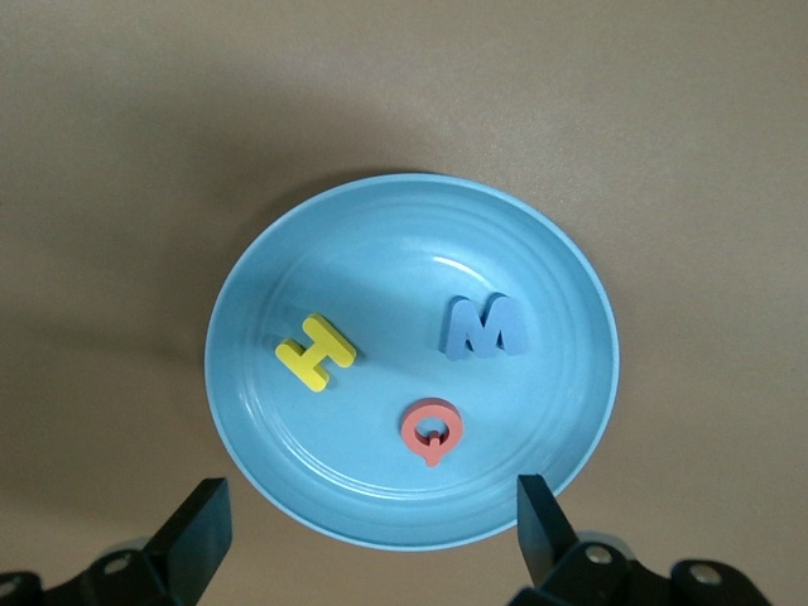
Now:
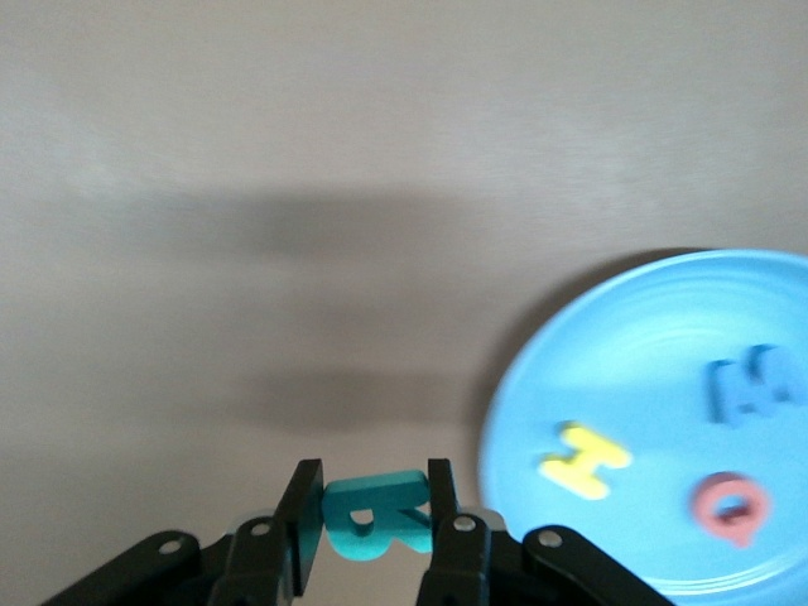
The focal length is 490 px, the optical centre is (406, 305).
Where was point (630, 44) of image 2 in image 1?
out of view
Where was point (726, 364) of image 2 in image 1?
[465, 300]
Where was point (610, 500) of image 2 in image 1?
[329, 396]
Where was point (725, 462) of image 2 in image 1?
[437, 388]
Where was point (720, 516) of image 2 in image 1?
[421, 436]
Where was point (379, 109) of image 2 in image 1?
out of view
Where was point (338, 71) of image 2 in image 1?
out of view
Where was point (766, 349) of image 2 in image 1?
[500, 296]
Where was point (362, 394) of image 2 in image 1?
[116, 224]
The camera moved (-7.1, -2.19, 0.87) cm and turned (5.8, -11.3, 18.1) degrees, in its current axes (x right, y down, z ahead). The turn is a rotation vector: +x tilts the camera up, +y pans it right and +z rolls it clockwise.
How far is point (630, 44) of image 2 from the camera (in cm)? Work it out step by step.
Same point in image 1: out of view, so can't triangulate
Estimated depth ≈ 20.7 cm
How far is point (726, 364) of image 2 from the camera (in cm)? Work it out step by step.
Same point in image 1: (465, 300)
Lens distortion: small
Without the rotation = (465, 300) rotated by (-5.8, 11.3, -18.1) degrees = (569, 315)
Parallax in x = 569 - 726 = -157 px
Pixels from centre = 569 - 406 = 163 px
Depth = (focal length · move right - pixels from centre · move ahead) / parallax = (490 · (-7.1) - 163 · 0.87) / (-157) = (-3479 - 141.81) / (-157) = -3620.81 / (-157) = 23.1 cm
